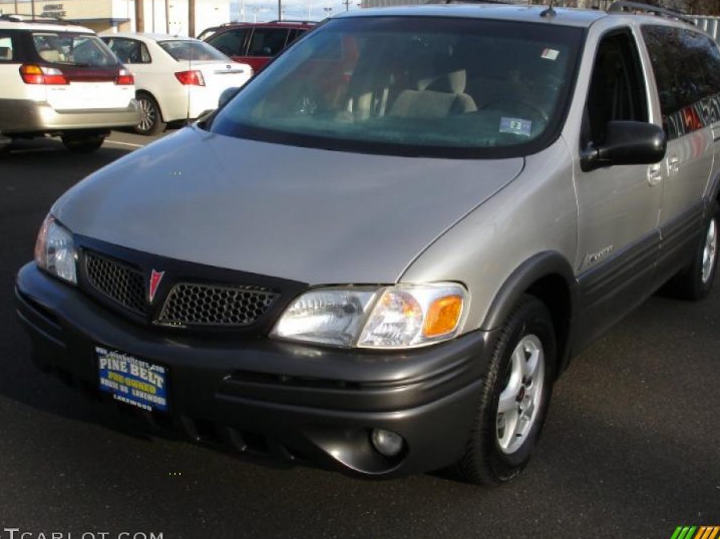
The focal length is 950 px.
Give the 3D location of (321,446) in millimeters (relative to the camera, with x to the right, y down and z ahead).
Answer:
(-123, 562, 3011)

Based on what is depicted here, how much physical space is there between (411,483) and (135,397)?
3.59 feet

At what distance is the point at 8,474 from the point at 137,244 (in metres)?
1.08

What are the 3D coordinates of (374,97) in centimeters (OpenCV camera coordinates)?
(7, -78, 428)

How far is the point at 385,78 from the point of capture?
4.36m

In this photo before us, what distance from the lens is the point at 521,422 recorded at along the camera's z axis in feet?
12.0

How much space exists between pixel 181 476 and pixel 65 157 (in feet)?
31.3

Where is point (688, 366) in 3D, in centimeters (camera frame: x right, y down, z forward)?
(175, 52, 503)

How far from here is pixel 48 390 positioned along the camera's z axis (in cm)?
435

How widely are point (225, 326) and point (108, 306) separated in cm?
50

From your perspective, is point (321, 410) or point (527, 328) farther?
point (527, 328)

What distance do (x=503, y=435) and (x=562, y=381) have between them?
4.16 ft

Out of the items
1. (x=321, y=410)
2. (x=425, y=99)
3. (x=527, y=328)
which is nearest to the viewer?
(x=321, y=410)

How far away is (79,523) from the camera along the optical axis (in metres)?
3.27

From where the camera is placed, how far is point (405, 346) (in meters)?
3.01

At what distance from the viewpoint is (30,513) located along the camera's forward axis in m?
3.32

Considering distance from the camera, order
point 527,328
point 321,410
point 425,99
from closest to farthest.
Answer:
1. point 321,410
2. point 527,328
3. point 425,99

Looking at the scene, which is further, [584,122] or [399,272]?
[584,122]

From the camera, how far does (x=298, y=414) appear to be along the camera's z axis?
296 cm

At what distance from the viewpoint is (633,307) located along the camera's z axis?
4.78m

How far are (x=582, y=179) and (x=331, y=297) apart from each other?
56.2 inches

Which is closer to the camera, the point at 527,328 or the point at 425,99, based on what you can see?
the point at 527,328

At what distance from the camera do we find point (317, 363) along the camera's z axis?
9.68ft
